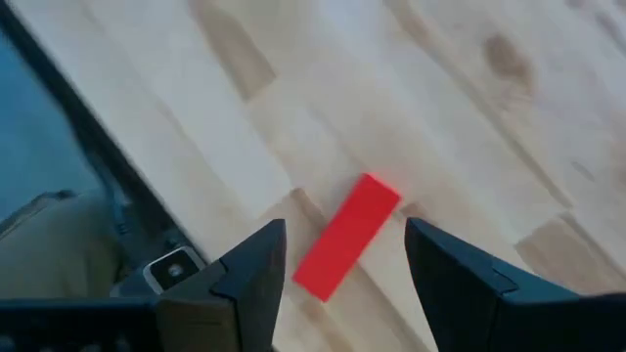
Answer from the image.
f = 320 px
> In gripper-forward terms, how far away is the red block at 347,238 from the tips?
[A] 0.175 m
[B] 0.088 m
[B]
